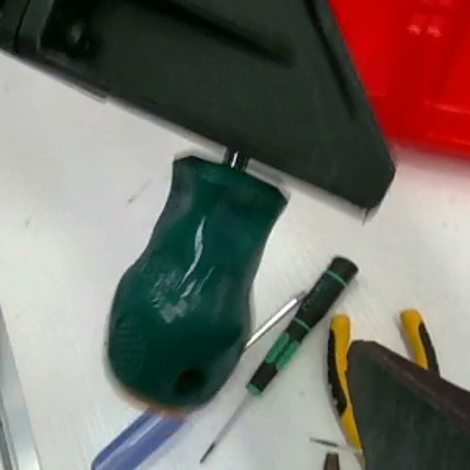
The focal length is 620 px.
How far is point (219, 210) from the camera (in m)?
0.134
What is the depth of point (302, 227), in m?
0.399
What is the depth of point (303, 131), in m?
0.130
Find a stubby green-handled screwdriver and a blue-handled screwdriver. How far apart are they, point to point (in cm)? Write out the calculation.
Stubby green-handled screwdriver: at (189, 292), depth ≈ 13.4 cm
Blue-handled screwdriver: at (136, 450), depth ≈ 35.0 cm
Gap across the image ≈ 10.4 cm
Depth gap = 35.0 − 13.4 = 21.6 cm
Total distance = √(gap across the image² + depth gap²) = √(10.4² + 21.6²) = 24.0 cm
